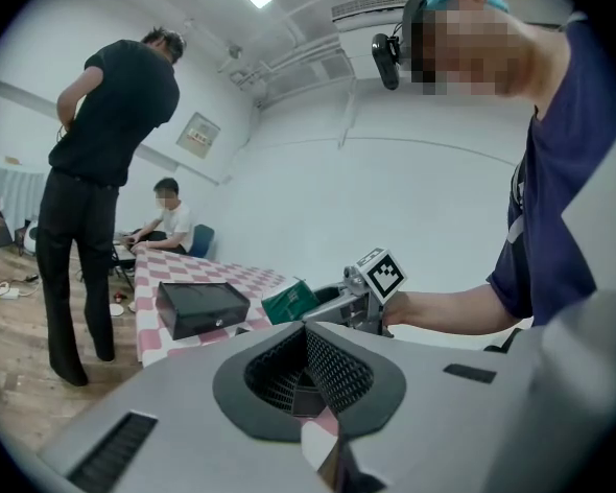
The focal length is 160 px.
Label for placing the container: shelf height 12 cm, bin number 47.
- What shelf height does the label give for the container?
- The label gives a shelf height of 12 cm.
- Tell me the distance from the camera to the surface at 250,227.
- 1.657m.
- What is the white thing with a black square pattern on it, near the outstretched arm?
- It is a block with a black and white square marker, attached to a hand-held gripper.
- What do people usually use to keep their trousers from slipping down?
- A belt
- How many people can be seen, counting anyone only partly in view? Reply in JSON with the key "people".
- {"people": 3}
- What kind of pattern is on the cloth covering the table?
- The tablecloth has a pink and white checked pattern.
